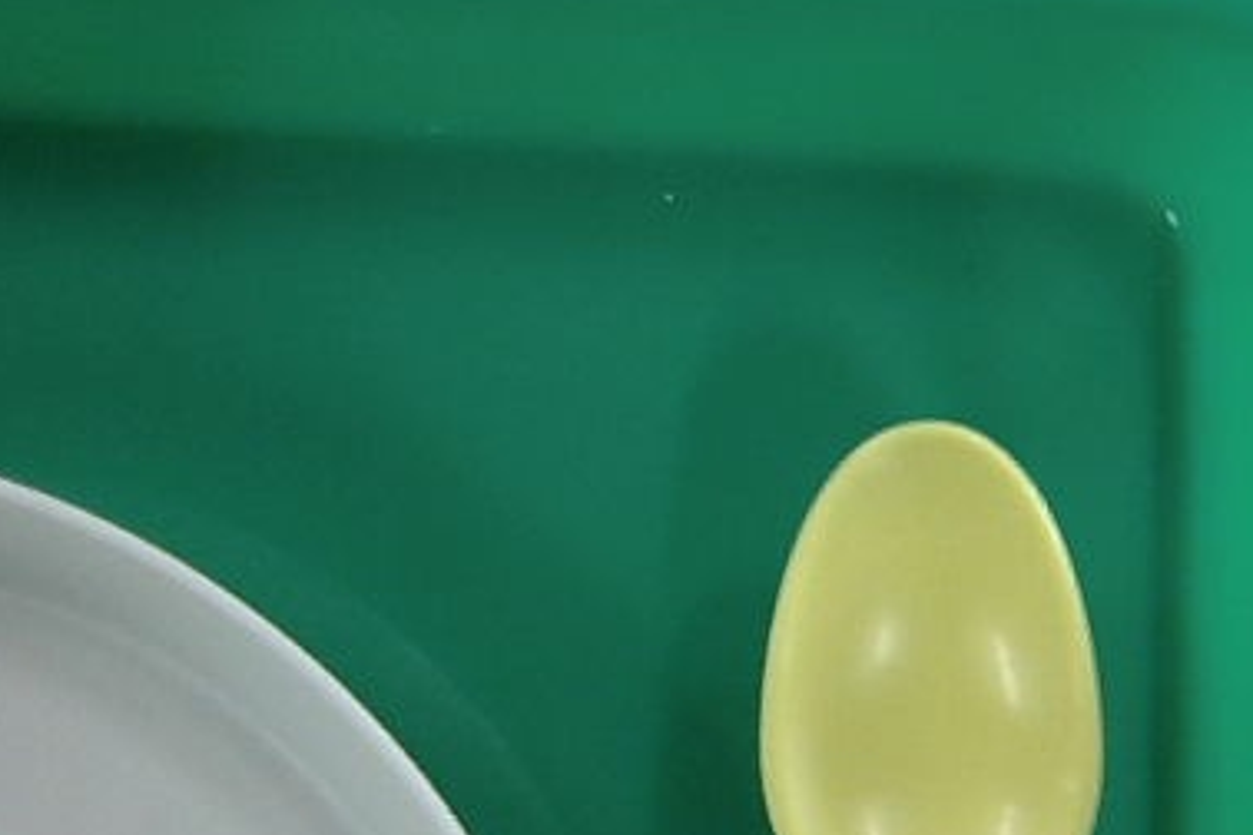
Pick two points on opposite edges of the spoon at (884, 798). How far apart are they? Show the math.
Physical size ≈ 3.2 cm
Edge pixels: (767, 798), (1095, 798)
Apparent size = 1095 − 767 = 328 px
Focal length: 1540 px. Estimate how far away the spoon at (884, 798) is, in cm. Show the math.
Distance from the camera = focal length × physical size / apparent size = 1540 × 3.2 / 328 = 15.0 cm
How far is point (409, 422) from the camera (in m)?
0.173
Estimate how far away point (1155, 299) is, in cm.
17.8
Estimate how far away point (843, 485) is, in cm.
15.8
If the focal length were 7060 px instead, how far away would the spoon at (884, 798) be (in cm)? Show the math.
Distance from the camera = focal length × physical size / apparent size = 7060 × 3.2 / 328 = 68.9 cm
